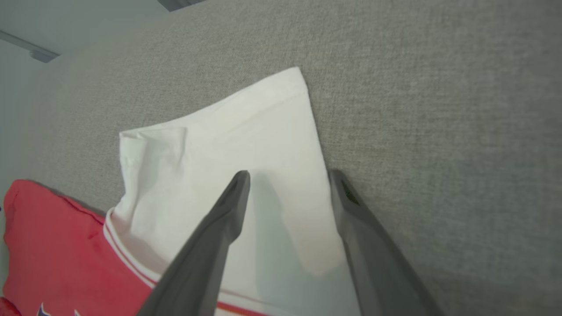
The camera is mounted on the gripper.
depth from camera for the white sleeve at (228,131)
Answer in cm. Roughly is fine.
12
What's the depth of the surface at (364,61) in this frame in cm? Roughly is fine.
10
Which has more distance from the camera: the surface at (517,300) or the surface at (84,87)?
surface at (84,87)
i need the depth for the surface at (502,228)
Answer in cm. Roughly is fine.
7
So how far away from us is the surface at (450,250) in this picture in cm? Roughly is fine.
7
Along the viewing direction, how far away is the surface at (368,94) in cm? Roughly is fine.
9
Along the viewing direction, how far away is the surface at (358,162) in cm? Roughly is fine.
9
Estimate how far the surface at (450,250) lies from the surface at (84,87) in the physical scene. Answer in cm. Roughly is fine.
32
